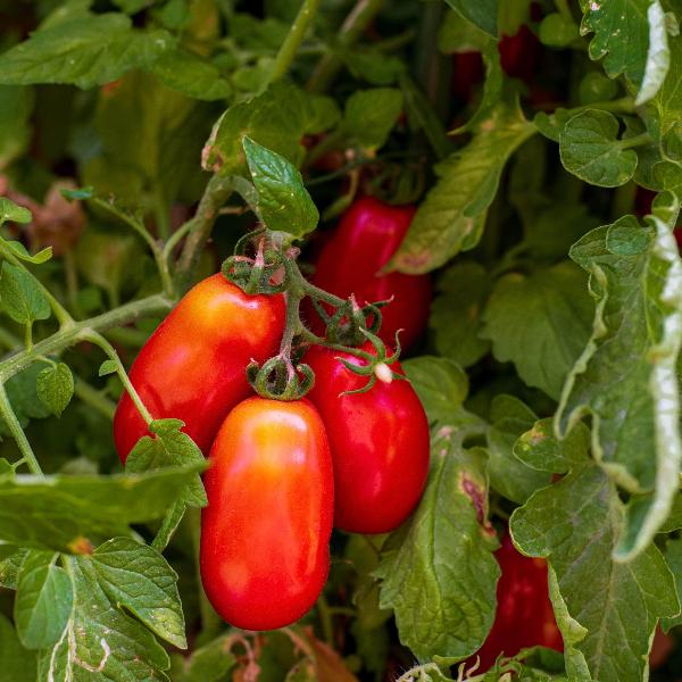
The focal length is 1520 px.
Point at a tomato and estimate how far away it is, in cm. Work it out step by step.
Pixel: (266, 513)
Edge pixels: (257, 629), (277, 401)
Apparent size = √((277 - 257)² + (629 - 401)²) = 229 px
Actual size ≈ 7.0 cm
Depth = focal length × actual size / apparent size = 1520 × 7.0 / 229 = 46.5 cm
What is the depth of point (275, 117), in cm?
53.5
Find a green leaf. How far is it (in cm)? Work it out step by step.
Pixel: (459, 565)
Edge pixels: (432, 656), (455, 433)
Apparent size = √((455 - 432)² + (656 - 433)²) = 224 px
Actual size ≈ 7.5 cm
Depth = focal length × actual size / apparent size = 1520 × 7.5 / 224 = 50.9 cm
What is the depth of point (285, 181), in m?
0.46
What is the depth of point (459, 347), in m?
0.60
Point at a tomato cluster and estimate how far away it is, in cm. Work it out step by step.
Pixel: (277, 445)
Edge pixels: (219, 274), (312, 605)
Apparent size = √((312 - 219)² + (605 - 274)²) = 344 px
Actual size ≈ 10.8 cm
Depth = focal length × actual size / apparent size = 1520 × 10.8 / 344 = 47.7 cm
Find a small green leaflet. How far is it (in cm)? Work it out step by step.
Pixel: (462, 193)
Edge pixels: (409, 273), (516, 107)
Apparent size = √((516 - 409)² + (273 - 107)²) = 197 px
Actual size ≈ 7.3 cm
Depth = focal length × actual size / apparent size = 1520 × 7.3 / 197 = 56.3 cm
